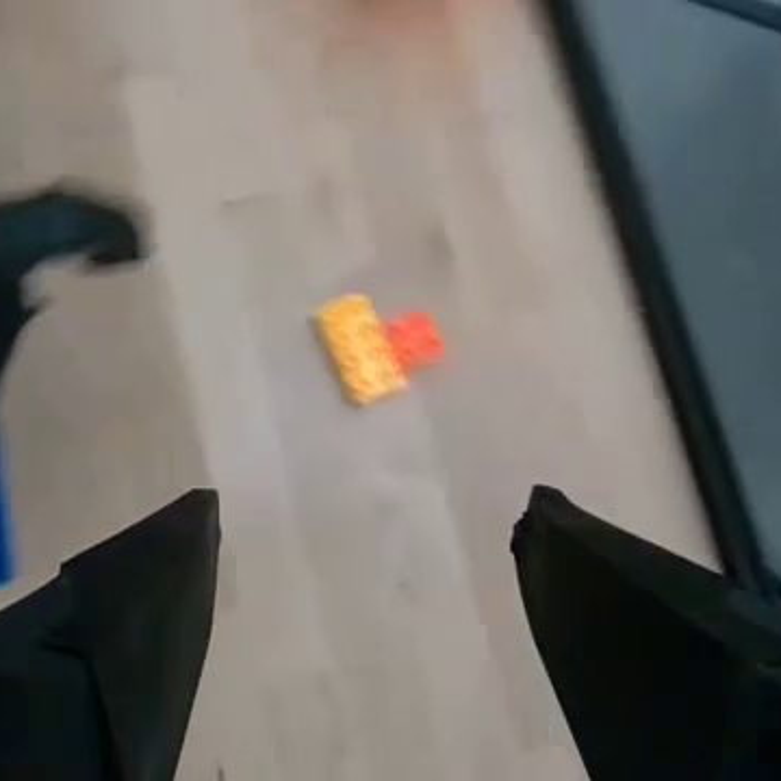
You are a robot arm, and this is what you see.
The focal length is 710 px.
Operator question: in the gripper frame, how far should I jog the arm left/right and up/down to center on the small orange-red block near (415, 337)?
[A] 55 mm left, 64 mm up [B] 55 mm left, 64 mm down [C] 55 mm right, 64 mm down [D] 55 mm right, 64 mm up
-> C
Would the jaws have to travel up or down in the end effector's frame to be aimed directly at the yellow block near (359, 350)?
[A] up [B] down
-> B
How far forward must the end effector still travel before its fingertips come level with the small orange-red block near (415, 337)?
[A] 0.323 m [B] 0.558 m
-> A
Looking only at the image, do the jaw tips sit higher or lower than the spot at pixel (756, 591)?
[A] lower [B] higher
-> B
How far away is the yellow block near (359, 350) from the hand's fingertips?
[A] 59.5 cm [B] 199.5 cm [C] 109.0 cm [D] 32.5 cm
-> D
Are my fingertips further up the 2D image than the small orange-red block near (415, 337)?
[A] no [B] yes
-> A
